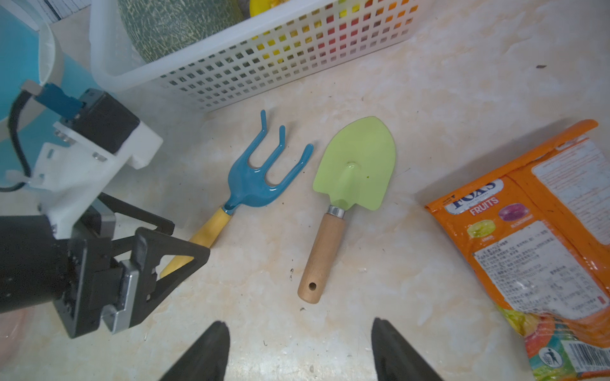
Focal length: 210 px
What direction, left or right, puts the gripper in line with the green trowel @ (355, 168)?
right
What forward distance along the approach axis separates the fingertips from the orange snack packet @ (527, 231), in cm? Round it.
7
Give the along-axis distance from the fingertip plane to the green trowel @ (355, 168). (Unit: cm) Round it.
14
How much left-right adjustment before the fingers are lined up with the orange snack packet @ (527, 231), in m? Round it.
right by 0.16
